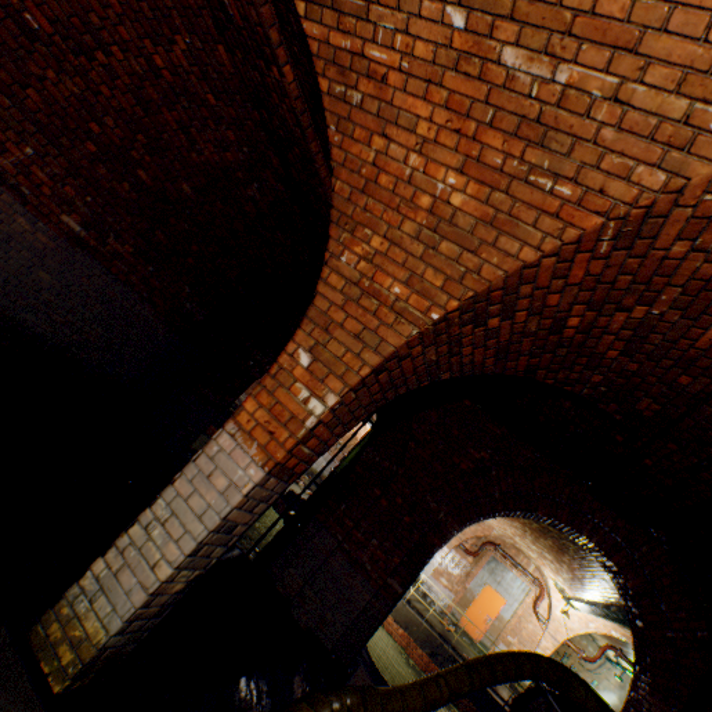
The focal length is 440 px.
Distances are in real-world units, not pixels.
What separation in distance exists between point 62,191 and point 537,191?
5.84m

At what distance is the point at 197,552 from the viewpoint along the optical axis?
2.79m

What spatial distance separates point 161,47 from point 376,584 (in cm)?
731

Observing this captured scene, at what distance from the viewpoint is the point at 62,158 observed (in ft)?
18.0

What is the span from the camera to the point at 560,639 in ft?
57.7

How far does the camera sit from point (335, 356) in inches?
117

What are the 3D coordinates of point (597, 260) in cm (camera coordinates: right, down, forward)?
(136, -54, 238)

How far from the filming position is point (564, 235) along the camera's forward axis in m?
2.25

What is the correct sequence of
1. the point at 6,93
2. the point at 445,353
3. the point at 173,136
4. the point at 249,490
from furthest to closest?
1. the point at 173,136
2. the point at 6,93
3. the point at 445,353
4. the point at 249,490

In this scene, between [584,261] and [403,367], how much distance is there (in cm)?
131

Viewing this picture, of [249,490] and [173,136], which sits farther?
[173,136]

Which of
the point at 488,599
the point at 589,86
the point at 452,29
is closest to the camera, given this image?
the point at 589,86

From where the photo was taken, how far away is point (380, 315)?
2897 mm

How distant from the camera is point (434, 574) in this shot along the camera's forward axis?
1995cm

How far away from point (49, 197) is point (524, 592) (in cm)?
2098

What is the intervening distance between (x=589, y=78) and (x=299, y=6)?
2046mm

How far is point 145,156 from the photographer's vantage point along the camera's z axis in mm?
5855

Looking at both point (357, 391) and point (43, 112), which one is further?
point (43, 112)

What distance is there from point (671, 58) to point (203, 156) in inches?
218

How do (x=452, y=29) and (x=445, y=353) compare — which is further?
(x=445, y=353)

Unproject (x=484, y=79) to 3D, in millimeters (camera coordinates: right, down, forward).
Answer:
(687, -1469, 2281)

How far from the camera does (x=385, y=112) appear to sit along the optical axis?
2769 millimetres

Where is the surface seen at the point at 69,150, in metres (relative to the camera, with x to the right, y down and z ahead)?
(-3.38, -2.45, 5.45)
